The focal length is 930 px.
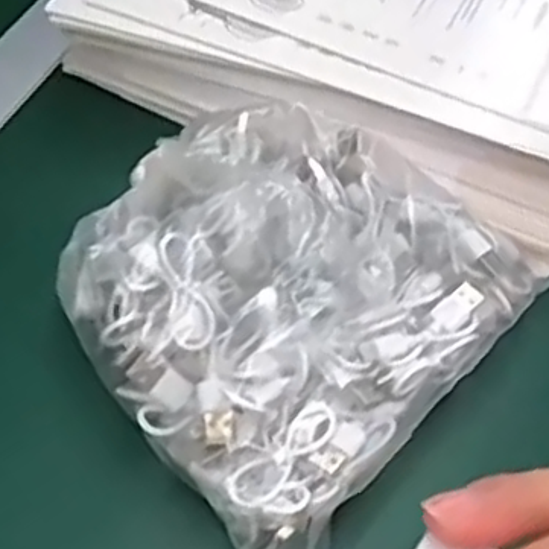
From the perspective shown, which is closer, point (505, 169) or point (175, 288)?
point (175, 288)

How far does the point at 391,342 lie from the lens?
38.4 centimetres

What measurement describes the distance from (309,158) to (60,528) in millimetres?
202

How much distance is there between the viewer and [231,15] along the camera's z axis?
1.561 feet

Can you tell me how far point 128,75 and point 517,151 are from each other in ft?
0.683

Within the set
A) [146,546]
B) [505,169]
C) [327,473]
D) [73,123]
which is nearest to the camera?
[327,473]

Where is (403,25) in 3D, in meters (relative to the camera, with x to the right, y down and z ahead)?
(0.068, -0.131, 0.481)

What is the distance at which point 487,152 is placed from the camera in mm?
445

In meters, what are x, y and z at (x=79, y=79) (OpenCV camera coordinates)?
(-0.107, -0.108, 0.518)

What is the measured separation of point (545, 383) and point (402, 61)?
0.573 ft

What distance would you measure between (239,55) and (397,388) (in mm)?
187

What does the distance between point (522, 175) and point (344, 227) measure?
91 millimetres

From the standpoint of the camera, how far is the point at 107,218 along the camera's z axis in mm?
405

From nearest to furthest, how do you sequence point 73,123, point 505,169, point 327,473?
1. point 327,473
2. point 505,169
3. point 73,123

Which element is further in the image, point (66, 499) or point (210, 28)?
point (210, 28)

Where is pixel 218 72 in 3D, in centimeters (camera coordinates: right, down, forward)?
(-2.8, -10.3, 47.1)

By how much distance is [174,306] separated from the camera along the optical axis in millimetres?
381

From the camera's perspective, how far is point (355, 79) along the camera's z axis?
454 millimetres

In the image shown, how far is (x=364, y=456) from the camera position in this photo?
1.209ft

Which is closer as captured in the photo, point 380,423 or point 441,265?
point 380,423

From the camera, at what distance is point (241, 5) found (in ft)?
1.581

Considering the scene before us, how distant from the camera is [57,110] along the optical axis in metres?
0.510

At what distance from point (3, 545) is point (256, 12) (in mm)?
280
